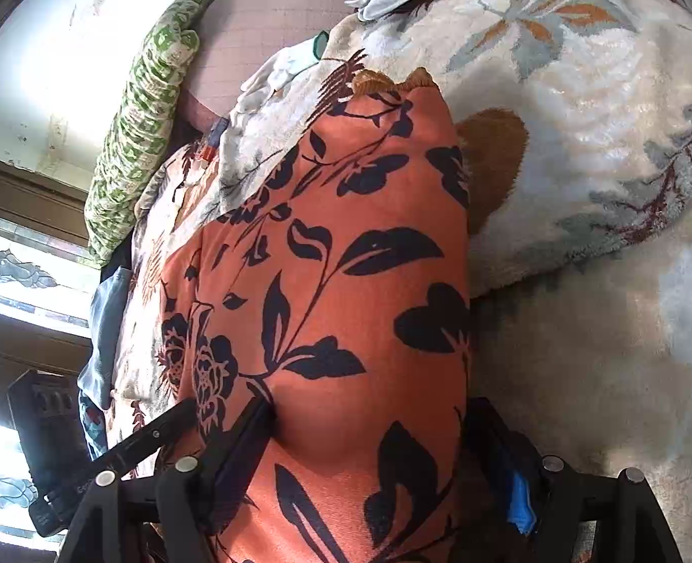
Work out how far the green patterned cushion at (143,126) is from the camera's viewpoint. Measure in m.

0.450 metres.

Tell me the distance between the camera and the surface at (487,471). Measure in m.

0.082 metres.

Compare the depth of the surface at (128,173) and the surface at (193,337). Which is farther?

The surface at (128,173).

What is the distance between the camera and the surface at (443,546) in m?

0.067 metres.

